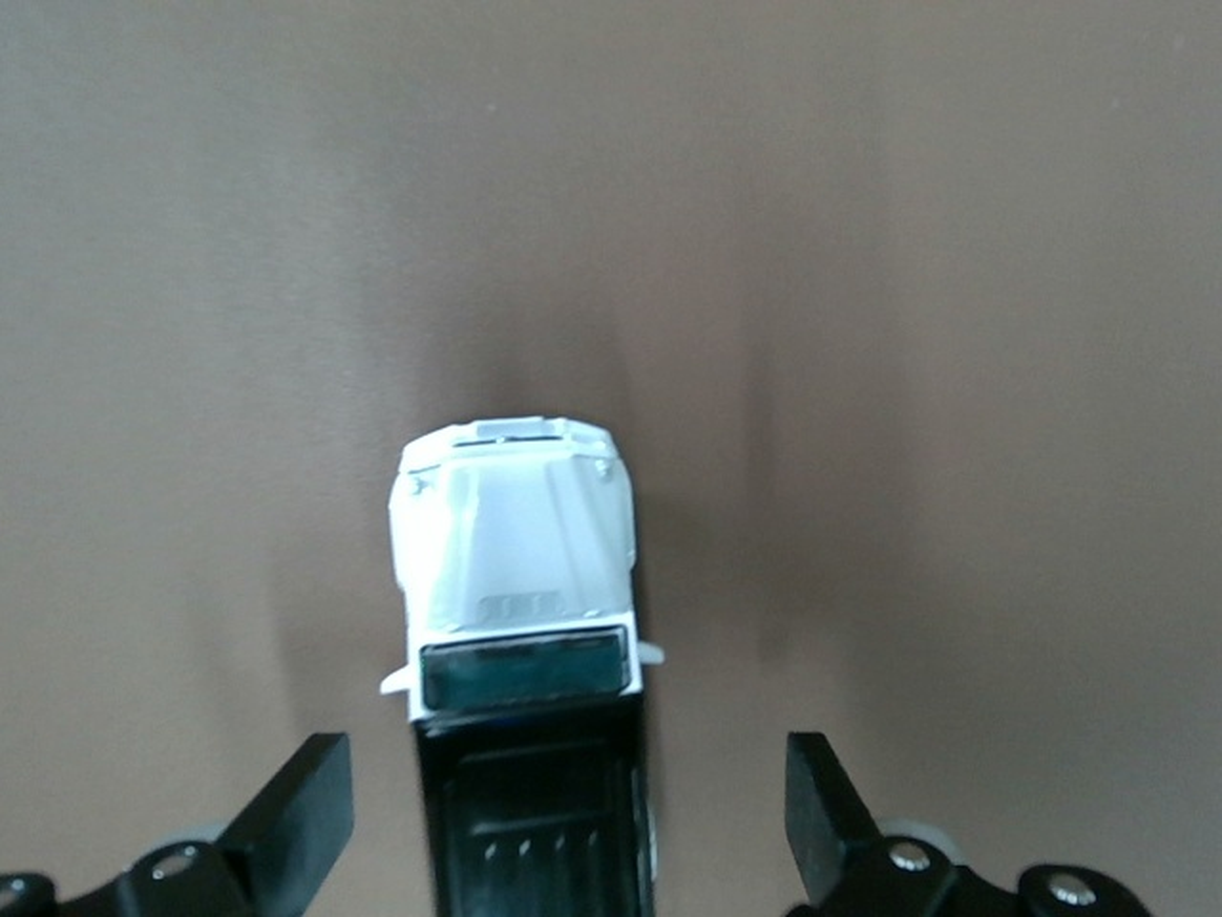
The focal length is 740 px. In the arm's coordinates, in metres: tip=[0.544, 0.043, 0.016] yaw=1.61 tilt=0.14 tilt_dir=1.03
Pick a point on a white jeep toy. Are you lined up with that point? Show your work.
White jeep toy: at (526, 669)
Going straight down, the gripper lands at: (570, 746)
Error right in the image ≈ -0.009 m
Error up in the image ≈ 0.027 m
Image right, in the arm's axes = (cos(yaw), sin(yaw)) = (cos(1.61), sin(1.61)) = (-0.039, 0.999)
Image up, in the arm's axes = (-sin(yaw), cos(yaw)) = (-0.999, -0.039)
Move = error right × image right + error up × image up = -0.009 × (-0.039, 0.999) + 0.027 × (-0.999, -0.039) = (-0.027, -0.010) m
Goal = tip + move = (0.544, 0.043) + (-0.027, -0.010) = (0.517, 0.033) m
Distance to move = √((-0.027)² + (-0.010)²) = 0.029 m
Lined up (within 0.02 m)? 0.029 ≥ 0.02, so no
